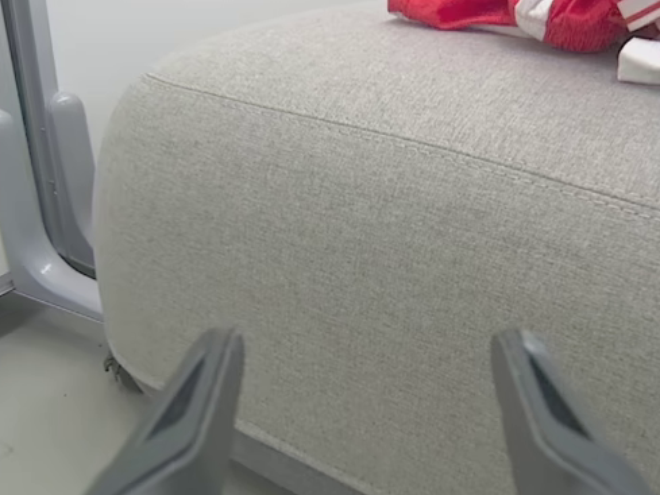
**Question:** Which is further into the scene, the point at (641,111) or the grey post seen at (26,107)?
**Answer:** The grey post seen at (26,107).

**Question:** quick q: the point at (558,236) farther from cam than the point at (444,26)? True or false?
**Answer:** false

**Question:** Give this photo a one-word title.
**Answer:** Upholstery

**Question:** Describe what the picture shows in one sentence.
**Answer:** Two gripper fingers are spread in front of a large, rounded piece of furniture covered in light grey fabric, with some red and white cloth lying on top.

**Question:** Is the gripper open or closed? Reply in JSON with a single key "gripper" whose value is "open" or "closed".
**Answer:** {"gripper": "open"}

**Question:** The seat seen at (606,281): less than 0.45m from camera? True or false?
**Answer:** true

